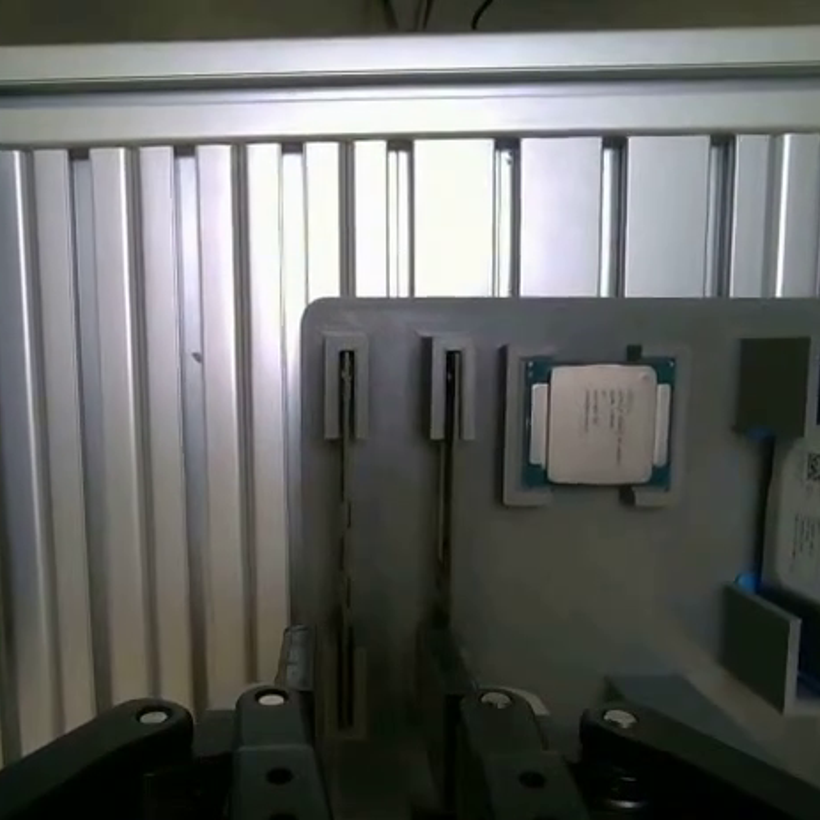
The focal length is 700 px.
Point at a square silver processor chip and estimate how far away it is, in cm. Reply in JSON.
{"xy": [603, 429], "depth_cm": 24.5}
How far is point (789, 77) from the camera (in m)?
0.255
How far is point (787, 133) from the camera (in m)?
0.256
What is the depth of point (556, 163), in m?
0.257
